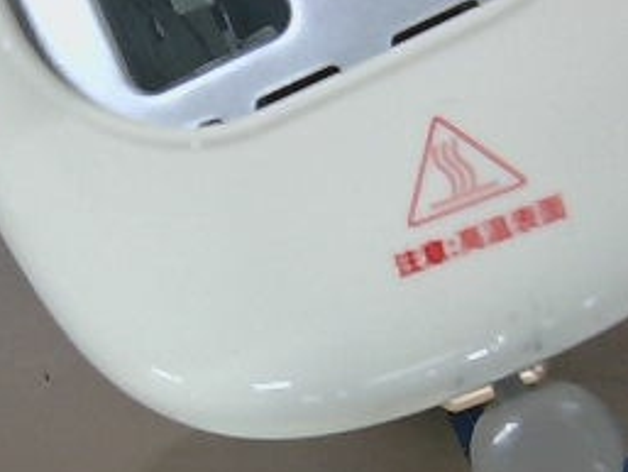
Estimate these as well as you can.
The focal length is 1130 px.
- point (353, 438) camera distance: 31.8 cm
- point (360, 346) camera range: 16.5 cm
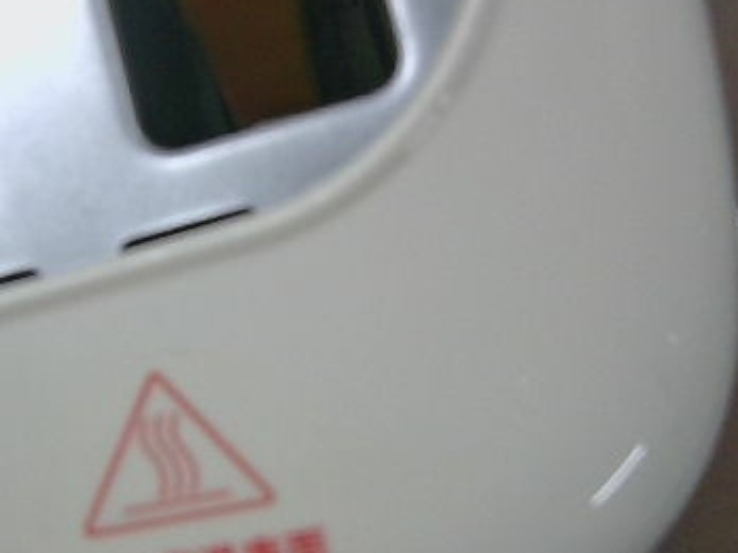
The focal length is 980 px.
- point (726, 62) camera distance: 24.6 cm
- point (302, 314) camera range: 8.9 cm
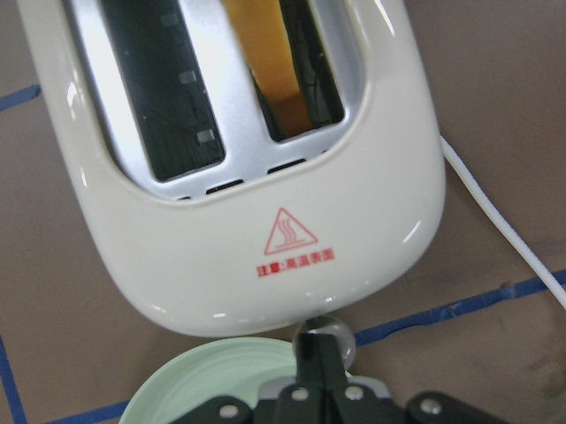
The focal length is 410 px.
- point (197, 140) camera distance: 17.3 cm
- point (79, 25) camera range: 14.0 cm
